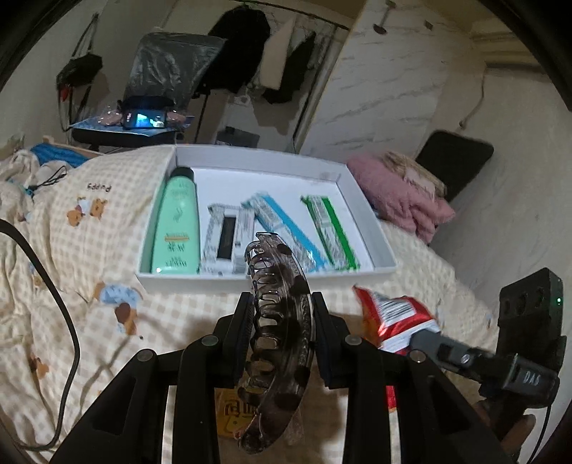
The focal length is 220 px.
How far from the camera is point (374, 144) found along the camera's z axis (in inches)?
43.44

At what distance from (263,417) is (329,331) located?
4.8 centimetres

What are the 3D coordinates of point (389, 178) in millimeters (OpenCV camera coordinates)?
(364, -217, 641)

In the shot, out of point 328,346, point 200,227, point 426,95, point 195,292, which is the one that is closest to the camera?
point 328,346

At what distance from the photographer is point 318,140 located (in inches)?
44.59

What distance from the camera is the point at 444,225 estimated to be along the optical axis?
29.54 inches

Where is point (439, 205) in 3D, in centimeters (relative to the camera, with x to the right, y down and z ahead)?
(55.7, -13.3, 61.4)

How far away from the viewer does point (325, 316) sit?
9.4 centimetres

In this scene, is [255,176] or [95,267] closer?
[95,267]

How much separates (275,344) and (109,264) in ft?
0.685

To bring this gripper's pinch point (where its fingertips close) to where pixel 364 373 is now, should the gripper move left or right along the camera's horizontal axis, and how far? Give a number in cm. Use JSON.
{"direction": "right", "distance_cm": 2.8}

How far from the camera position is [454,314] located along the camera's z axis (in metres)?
0.314

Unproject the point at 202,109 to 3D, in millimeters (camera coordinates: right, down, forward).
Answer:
(-564, -982, 1311)

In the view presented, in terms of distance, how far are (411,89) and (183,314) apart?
145.9 cm

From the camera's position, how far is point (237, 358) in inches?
2.89

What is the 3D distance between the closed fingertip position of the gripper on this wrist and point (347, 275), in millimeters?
99

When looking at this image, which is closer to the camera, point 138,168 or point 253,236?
point 253,236

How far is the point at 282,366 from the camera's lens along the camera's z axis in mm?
85

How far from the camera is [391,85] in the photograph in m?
0.881

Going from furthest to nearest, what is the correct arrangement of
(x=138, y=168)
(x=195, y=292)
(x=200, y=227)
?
(x=138, y=168), (x=200, y=227), (x=195, y=292)

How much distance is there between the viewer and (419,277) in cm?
27.8

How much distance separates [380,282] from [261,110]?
1651 mm

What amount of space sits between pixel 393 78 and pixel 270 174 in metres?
1.190

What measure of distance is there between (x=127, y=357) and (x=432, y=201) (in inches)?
32.34

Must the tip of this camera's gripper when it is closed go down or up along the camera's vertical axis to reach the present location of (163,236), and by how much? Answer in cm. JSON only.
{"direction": "up", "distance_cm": 4.2}

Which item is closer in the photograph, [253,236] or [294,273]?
[294,273]

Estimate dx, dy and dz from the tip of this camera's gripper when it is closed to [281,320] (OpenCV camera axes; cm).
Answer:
(0.1, 0.2, -3.1)
